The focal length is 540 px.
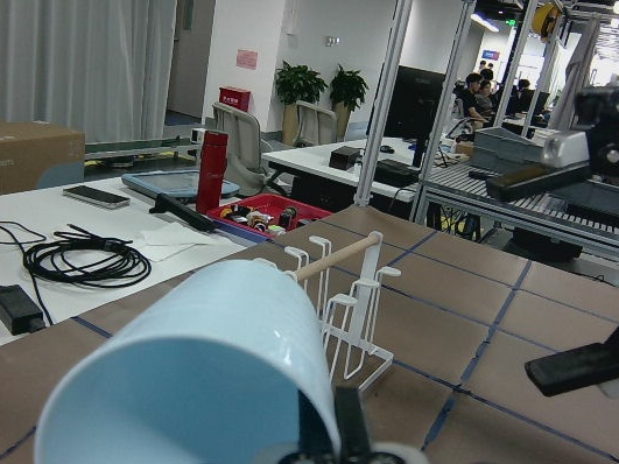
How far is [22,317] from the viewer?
31.25 inches

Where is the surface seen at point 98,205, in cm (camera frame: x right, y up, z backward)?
(-53.9, 6.7, -136.7)

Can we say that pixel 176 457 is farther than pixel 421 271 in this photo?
No

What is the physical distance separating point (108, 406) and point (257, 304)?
0.056m

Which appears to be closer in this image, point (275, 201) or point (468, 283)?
point (468, 283)

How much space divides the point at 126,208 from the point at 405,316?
81.6cm

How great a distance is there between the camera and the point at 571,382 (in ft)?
1.563

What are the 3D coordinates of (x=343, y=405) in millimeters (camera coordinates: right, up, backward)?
(9, -47, -146)

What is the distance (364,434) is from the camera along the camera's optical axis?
131mm

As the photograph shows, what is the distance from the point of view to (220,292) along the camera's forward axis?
163mm

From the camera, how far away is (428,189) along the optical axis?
2.033 m

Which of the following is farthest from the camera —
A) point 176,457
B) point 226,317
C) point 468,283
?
point 468,283

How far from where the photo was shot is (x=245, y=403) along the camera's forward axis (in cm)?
19.8

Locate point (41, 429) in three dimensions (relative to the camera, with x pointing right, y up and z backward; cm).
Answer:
(-7.1, -5.2, -14.2)

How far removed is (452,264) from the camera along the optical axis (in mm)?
1210

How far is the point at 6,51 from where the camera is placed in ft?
11.389

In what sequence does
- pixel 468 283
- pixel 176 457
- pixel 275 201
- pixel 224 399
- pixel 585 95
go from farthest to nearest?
1. pixel 275 201
2. pixel 468 283
3. pixel 585 95
4. pixel 224 399
5. pixel 176 457

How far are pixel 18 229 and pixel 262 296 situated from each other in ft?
3.793

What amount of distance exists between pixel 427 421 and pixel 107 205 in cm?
100.7

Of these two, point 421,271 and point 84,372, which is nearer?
point 84,372

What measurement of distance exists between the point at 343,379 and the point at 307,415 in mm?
590

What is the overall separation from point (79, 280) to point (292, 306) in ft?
2.960

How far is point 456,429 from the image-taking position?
0.659 meters
